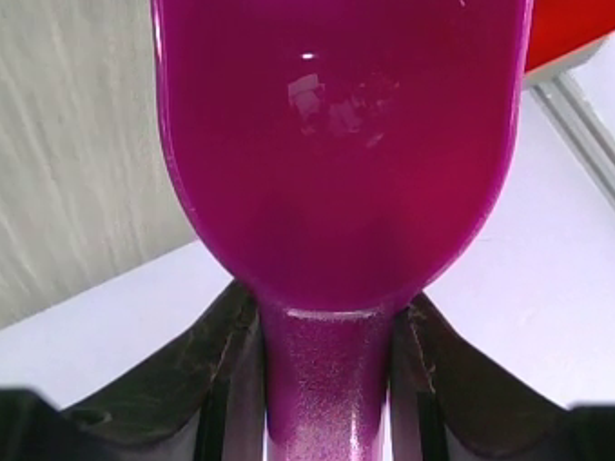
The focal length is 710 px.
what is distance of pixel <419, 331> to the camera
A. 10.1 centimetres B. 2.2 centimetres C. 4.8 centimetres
A

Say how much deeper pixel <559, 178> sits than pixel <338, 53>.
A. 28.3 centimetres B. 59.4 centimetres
B

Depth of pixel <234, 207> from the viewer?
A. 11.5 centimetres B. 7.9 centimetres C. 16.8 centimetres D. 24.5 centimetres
A

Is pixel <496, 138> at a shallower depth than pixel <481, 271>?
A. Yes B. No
A

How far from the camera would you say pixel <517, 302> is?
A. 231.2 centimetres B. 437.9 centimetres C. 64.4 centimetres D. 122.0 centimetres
C

